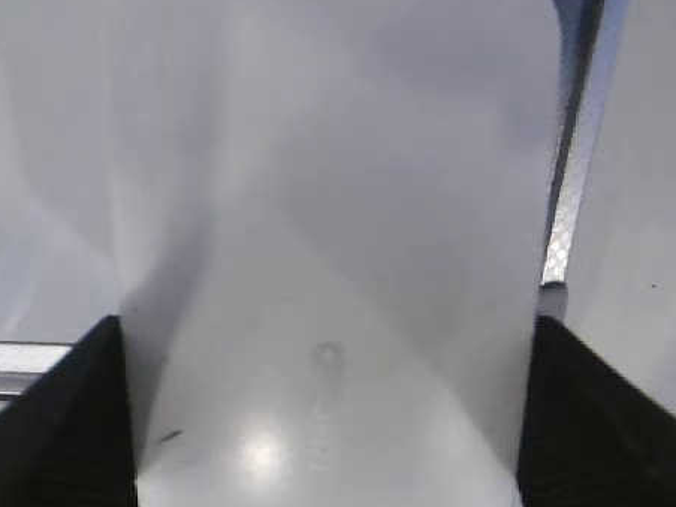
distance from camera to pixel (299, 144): 0.095 meters
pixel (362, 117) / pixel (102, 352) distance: 0.048 meters
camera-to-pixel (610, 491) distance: 0.084 meters
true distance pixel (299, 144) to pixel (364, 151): 0.009 meters
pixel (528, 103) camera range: 0.094 meters
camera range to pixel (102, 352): 0.102 meters
